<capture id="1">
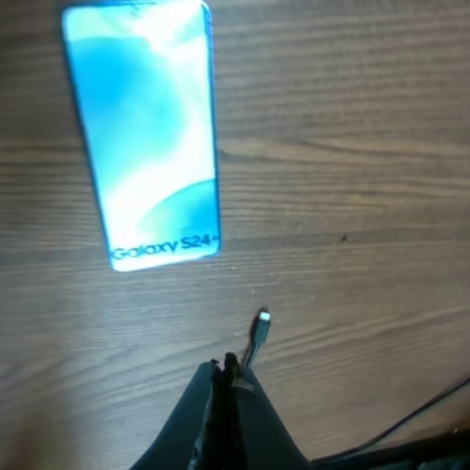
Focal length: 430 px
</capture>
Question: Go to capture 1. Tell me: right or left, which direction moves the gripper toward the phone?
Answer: Left.

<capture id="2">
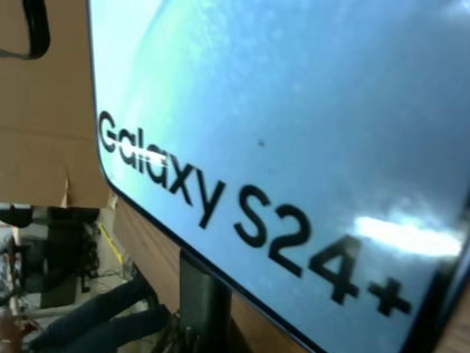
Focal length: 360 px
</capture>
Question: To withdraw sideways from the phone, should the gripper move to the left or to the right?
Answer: Left.

